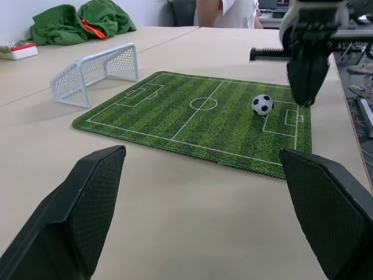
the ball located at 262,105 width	2.4cm
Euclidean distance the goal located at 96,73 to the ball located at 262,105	27.6cm
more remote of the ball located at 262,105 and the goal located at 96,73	The goal
